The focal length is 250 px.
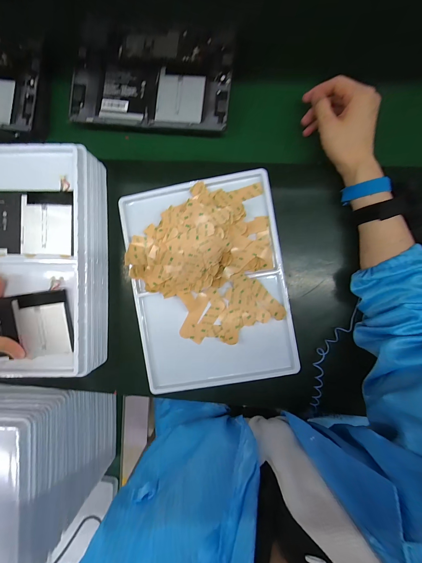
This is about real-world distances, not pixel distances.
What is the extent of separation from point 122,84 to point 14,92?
0.184 m

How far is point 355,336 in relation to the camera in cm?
36.9

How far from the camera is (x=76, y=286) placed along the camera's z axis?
0.347 meters

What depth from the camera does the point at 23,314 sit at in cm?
35.4

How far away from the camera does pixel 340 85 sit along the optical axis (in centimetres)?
33.9

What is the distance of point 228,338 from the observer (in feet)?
1.289

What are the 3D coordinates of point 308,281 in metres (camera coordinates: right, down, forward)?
(0.156, 0.000, 0.399)

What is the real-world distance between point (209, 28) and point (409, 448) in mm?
611

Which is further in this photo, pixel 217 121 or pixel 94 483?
pixel 94 483

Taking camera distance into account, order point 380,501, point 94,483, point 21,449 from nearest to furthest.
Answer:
point 380,501, point 21,449, point 94,483

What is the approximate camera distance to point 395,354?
29.6cm

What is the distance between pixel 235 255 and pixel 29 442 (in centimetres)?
41.6

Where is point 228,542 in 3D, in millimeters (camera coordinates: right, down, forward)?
(13, 185, 177)

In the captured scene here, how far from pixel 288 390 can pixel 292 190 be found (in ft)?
1.080

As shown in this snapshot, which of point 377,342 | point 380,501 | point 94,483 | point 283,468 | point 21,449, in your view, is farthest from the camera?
point 94,483

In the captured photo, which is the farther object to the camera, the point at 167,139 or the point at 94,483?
the point at 94,483

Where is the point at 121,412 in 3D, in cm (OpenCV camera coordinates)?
(-23.6, 34.6, 65.9)

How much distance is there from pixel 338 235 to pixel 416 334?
16.8 cm

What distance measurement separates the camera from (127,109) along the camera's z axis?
1.328 ft

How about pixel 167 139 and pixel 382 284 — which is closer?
pixel 382 284

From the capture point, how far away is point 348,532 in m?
0.193

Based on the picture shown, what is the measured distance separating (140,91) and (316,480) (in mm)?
562

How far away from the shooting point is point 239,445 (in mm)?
275
